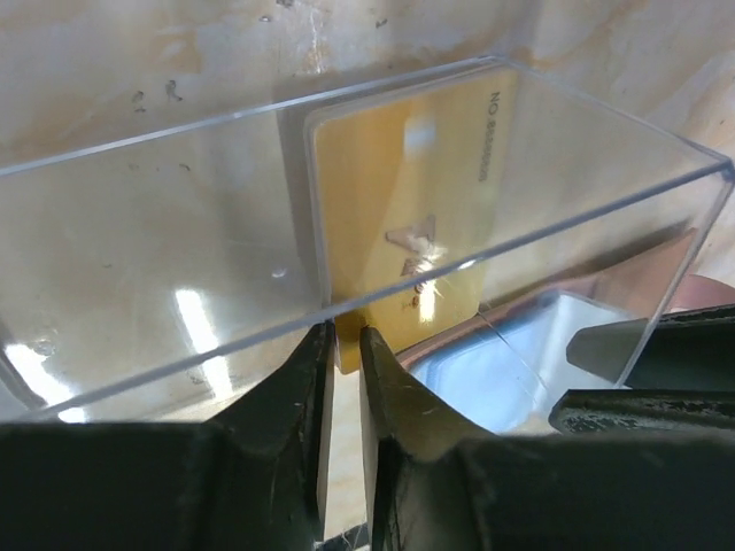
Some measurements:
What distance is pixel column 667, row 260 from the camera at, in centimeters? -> 23.3 cm.
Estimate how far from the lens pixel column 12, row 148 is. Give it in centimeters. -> 9.0 cm.
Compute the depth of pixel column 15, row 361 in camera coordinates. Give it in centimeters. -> 11.9 cm.
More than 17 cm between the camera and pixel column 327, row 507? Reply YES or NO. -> YES.
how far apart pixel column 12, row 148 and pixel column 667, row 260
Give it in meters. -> 0.251 m.
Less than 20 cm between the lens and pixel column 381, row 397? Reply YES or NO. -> YES.
